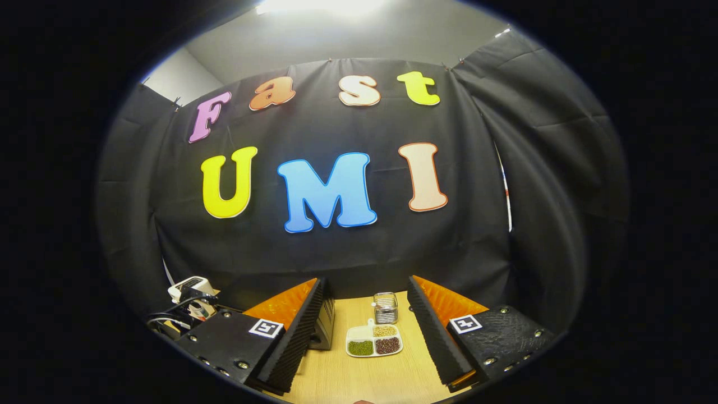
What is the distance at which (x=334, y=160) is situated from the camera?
0.633m

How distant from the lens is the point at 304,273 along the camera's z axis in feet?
2.033

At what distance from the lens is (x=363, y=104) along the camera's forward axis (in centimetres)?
65.8

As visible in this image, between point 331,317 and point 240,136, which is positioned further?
point 240,136

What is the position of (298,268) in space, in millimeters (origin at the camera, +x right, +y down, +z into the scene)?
(-236, 270, 618)

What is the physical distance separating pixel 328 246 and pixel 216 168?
61.5cm

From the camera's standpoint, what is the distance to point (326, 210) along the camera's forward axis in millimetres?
627

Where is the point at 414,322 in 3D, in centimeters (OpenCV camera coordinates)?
(17.4, 42.3, 44.2)

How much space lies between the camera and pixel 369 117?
654 mm

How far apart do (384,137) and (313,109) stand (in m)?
0.332

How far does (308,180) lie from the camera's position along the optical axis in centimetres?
62.1

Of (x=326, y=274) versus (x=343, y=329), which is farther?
(x=326, y=274)

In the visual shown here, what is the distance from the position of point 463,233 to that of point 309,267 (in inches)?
25.58

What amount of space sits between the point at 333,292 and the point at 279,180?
537 millimetres

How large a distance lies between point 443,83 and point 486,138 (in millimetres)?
438

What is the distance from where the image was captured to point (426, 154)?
0.662 metres

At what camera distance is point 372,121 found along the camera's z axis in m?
0.655

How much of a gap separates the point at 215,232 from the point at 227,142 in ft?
1.465

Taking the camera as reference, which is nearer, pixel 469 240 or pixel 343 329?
pixel 343 329

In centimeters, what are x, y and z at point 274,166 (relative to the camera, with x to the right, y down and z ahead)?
(-32.3, -17.0, 60.9)

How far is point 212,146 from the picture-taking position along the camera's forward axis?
0.571m
